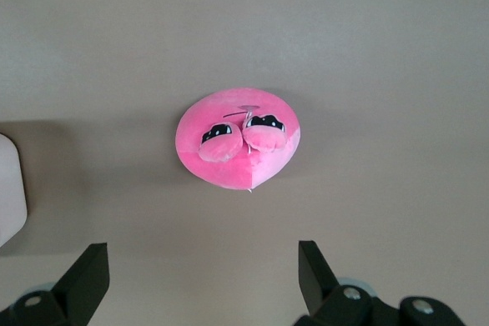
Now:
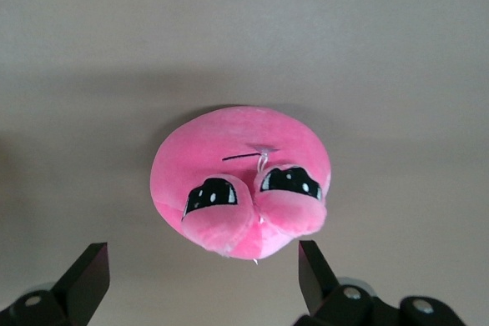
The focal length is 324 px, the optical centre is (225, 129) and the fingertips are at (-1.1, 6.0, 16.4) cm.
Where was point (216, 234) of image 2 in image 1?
[219, 150]
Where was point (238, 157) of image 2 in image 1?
[233, 115]
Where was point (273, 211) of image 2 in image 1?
[253, 137]
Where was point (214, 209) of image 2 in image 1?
[218, 137]
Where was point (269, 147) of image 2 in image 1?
[252, 107]
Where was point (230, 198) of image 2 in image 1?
[228, 131]
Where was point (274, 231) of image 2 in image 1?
[259, 159]
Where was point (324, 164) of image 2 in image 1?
[293, 121]
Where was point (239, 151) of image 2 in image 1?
[234, 111]
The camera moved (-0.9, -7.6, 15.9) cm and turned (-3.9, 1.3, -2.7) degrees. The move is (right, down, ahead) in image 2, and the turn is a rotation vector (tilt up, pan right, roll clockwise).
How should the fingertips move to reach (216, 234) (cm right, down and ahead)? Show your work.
Same point in image 1: (219, 150)
Lens distortion: small
Corrected for the turn = (219, 150) rotated by (3.9, -1.3, 2.7) degrees = (211, 127)
Disparity in y = 127 - 234 = -107 px
Pixels from centre = 127 - 129 = -2 px
Depth = (focal length * move down - pixels from centre * move ahead) / disparity = (324 * (-7.6) - (-2) * 15.9) / (-107) = (-2462.4 - (-31.8)) / (-107) = -2430.6 / (-107) = 22.7 cm
Right of the camera = (x - centre x) * depth / focal length = (216 - 225) * 22.7 / 324 = -0.6 cm
Down from the camera = (y - centre y) * depth / focal length = (234 - 129) * 22.7 / 324 = 7.4 cm
Offset = (right, down, depth) - fingertips = (-0.6, 7.4, 22.7) - (-1.1, 6.0, 16.4) = (0.5, 1.4, 6.3) cm
If I closed now, would that point be between the fingertips? no
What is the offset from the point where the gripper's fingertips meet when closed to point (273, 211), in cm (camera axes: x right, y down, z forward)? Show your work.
Same point in image 1: (253, 137)
Lens distortion: small
Corrected for the turn = (253, 137) rotated by (3.9, -1.3, 2.7) degrees = (246, 116)
Disparity in y = 116 - 211 = -95 px
Pixels from centre = 116 - 129 = -13 px
Depth = (focal length * move down - pixels from centre * move ahead) / disparity = (324 * (-7.6) - (-13) * 15.9) / (-95) = (-2462.4 - (-206.7)) / (-95) = -2255.7 / (-95) = 23.7 cm
Right of the camera = (x - centre x) * depth / focal length = (273 - 225) * 23.7 / 324 = 3.5 cm
Down from the camera = (y - centre y) * depth / focal length = (211 - 129) * 23.7 / 324 = 6.0 cm
Offset = (right, down, depth) - fingertips = (3.5, 6.0, 23.7) - (-1.1, 6.0, 16.4) = (4.6, 0.0, 7.3) cm
If I closed now, would that point be between the fingertips? no
